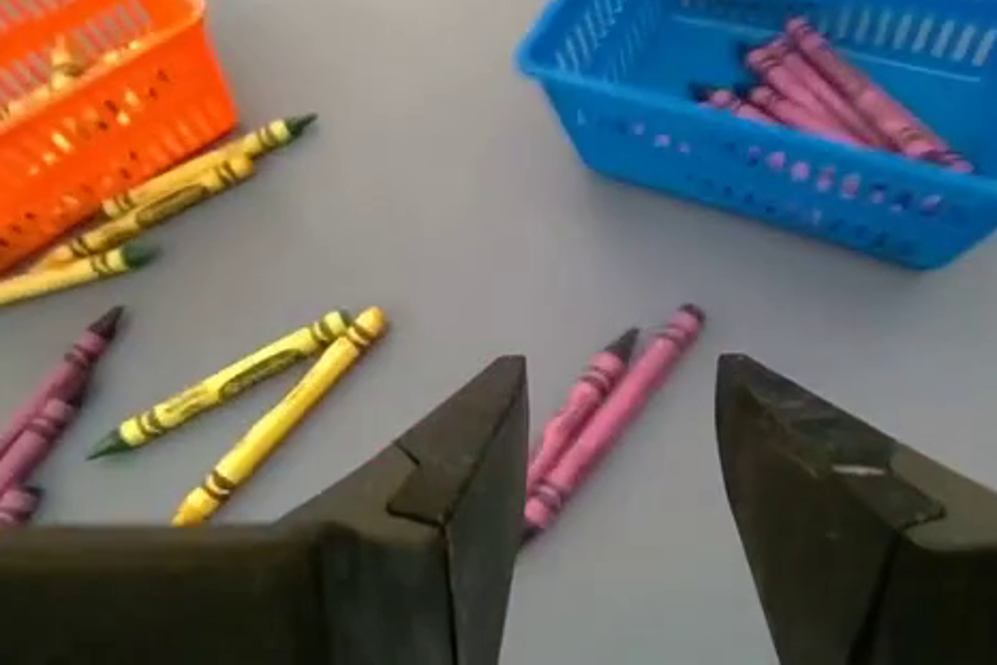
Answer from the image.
If this photo were printed as a transparency, would the yellow crayon near x=300, y=343 appear on the right or left when viewed face-down?
(A) right
(B) left
A
Compared with the spot now at the image centre, does the yellow crayon near x=300, y=343 slip out of the picture later or earlier when the camera turns left?
(A) earlier
(B) later
B
Which way, left or right in the image, would the pink crayon near x=69, y=377 be shoved if the purple-pink crayon near x=649, y=373 were pushed straight into it?
(A) right
(B) left
B
If x were measured leftward from the right edge, which of the purple-pink crayon near x=649, y=373 and the image centre would have the higher x, the object or the centre?
(A) the centre
(B) the object
A
